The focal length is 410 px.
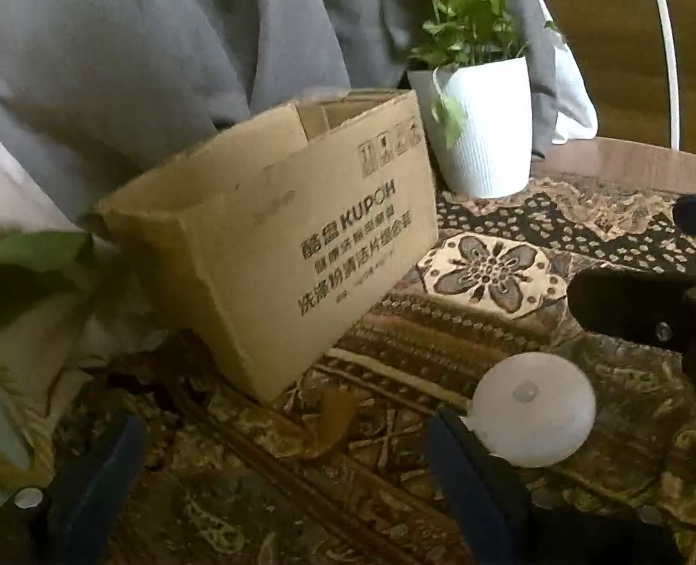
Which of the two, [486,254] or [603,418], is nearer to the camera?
[603,418]

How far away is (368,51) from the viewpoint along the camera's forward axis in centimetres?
45.4

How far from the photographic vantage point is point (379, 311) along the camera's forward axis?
0.325 metres

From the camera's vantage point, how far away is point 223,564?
17.2 cm

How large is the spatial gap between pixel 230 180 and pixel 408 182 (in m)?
0.158

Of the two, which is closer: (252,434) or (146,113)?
(252,434)

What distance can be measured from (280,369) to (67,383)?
205 mm

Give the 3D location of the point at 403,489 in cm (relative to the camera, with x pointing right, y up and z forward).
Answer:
(3.2, -10.7, 19.4)

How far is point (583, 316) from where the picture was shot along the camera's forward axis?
104mm

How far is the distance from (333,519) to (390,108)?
26.9cm

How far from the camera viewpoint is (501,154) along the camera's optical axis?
1.330 ft

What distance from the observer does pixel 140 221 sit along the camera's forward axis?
0.209 meters

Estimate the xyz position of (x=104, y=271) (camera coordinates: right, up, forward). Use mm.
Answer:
(-210, 12, 311)

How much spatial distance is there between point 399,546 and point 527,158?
415 mm

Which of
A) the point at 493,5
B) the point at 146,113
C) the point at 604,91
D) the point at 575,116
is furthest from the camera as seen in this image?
the point at 575,116

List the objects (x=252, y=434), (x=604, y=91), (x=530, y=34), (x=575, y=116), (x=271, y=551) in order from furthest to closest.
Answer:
(x=575, y=116), (x=604, y=91), (x=530, y=34), (x=252, y=434), (x=271, y=551)

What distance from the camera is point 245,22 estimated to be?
32.1 centimetres

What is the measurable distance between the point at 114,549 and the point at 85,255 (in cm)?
20.9

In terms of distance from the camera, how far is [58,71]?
219 mm

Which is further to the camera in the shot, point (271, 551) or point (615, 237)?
point (615, 237)

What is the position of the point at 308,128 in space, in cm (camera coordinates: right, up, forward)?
(-3.6, 15.8, 39.9)

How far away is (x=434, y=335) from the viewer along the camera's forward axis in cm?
28.7
